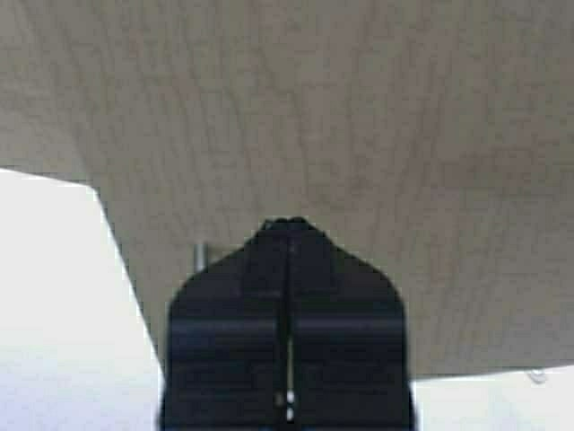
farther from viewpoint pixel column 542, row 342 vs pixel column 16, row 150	pixel column 16, row 150
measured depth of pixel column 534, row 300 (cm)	32.5
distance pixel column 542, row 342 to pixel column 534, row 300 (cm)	4.4
